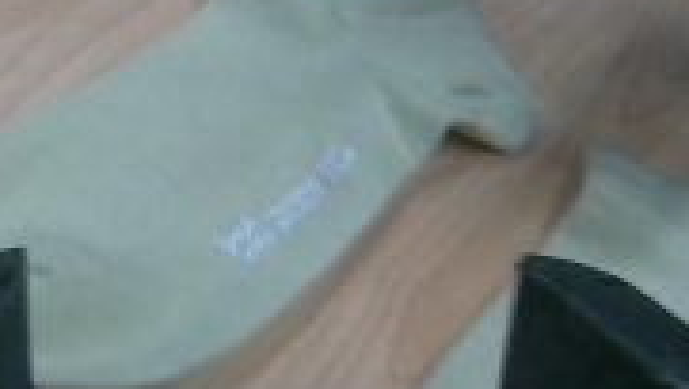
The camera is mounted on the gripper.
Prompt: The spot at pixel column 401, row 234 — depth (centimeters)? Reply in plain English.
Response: Looks like 20.8 cm.

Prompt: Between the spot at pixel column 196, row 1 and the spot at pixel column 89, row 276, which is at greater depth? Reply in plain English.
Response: The spot at pixel column 196, row 1 lies farther out.

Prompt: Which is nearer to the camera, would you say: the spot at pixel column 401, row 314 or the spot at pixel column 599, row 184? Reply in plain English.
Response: the spot at pixel column 401, row 314

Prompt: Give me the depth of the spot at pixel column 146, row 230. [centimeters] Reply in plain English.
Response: I'd say 18.3 cm.

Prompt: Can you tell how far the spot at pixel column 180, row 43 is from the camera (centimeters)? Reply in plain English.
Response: About 22.7 cm from the camera.

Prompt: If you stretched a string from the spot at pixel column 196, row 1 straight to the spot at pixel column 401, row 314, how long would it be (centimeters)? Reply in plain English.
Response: approx 11.2 cm

